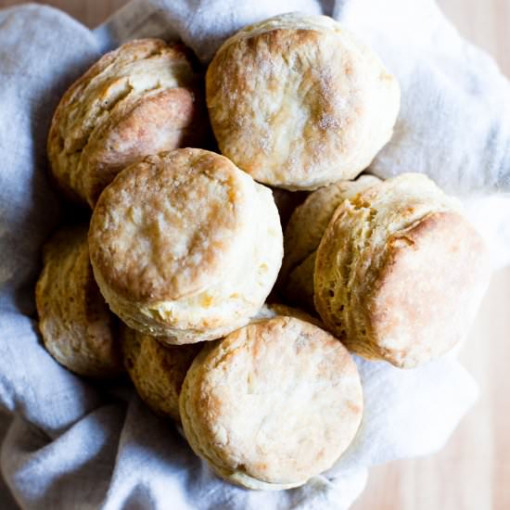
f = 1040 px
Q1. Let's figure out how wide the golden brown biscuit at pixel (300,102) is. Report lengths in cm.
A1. roughly 6.6 centimeters

